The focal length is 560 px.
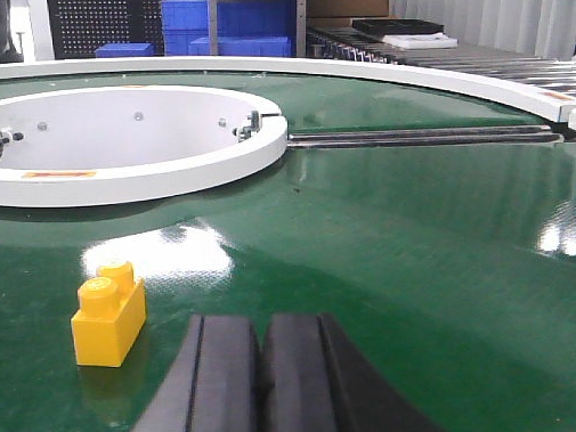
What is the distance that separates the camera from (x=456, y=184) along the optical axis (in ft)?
2.451

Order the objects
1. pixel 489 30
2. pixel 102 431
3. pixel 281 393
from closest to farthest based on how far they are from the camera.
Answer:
pixel 281 393 → pixel 102 431 → pixel 489 30

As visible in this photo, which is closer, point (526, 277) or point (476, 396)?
point (476, 396)

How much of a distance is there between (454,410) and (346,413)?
306mm

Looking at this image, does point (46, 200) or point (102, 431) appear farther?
point (46, 200)

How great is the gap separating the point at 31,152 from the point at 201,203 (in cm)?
59.3

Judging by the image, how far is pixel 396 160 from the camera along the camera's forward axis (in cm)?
85.0

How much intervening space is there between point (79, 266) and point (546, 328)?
1.319 feet

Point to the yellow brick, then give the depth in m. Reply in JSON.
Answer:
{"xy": [108, 316], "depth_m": 0.377}

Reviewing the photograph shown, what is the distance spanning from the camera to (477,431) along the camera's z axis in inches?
13.50

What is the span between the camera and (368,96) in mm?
1327

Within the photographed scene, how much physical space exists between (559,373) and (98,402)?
30.4 cm

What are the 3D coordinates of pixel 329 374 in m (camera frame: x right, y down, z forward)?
(0.010, 0.039, 0.140)

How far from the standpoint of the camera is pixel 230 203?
67.5 centimetres

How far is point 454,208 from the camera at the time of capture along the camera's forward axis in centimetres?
67.0

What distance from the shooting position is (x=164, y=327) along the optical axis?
0.433m

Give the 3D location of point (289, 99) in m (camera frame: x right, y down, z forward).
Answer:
(0.002, -0.269, 1.299)

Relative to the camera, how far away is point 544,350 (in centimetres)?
41.6
